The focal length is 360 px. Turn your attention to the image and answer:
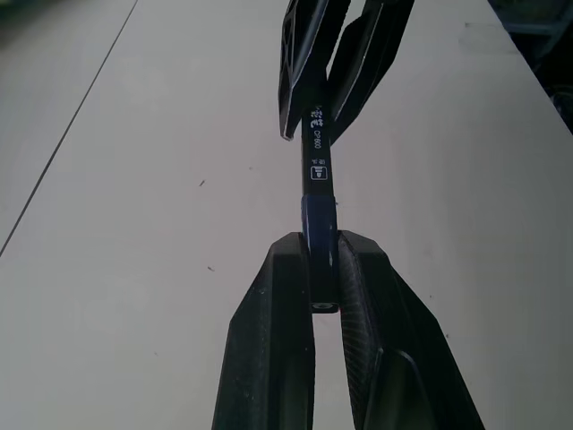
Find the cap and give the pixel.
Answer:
(320, 243)

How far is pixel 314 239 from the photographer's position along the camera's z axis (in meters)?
0.10

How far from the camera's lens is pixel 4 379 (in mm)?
162

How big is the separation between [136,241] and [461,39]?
1.141 feet

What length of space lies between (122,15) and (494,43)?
368 mm

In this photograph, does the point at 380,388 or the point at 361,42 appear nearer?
the point at 380,388

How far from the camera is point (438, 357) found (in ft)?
0.20

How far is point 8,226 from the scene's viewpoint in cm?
21.0

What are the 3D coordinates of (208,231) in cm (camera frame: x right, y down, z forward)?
(-4.7, 0.9, 21.0)

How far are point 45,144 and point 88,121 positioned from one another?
0.03 m

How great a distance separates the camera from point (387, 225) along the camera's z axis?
0.706 ft

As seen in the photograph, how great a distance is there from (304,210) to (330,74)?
52mm

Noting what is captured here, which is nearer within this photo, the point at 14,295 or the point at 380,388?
the point at 380,388

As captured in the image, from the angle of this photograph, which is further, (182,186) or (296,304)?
(182,186)

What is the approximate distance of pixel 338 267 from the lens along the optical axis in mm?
94

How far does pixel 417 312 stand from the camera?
6.8 cm

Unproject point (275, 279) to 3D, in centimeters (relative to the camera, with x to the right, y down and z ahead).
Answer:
(-0.2, 1.3, 7.4)

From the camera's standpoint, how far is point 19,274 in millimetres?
192
